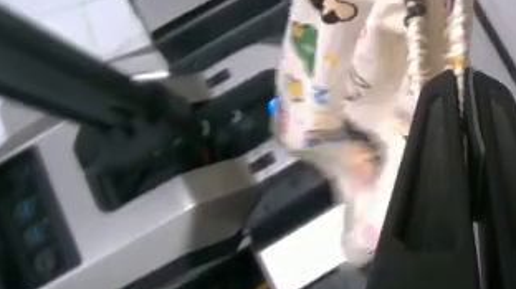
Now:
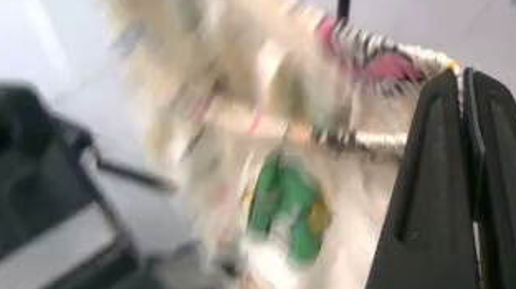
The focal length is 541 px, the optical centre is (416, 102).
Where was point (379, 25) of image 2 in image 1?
out of view
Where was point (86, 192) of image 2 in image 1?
out of view
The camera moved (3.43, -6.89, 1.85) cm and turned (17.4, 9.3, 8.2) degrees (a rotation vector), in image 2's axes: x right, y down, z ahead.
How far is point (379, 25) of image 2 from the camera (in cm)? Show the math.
Match in image 1: out of view, so can't triangulate
Depth by eye ≈ 155.7 cm
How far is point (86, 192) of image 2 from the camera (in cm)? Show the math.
Match in image 1: out of view, so can't triangulate
Depth by eye ≈ 54.6 cm
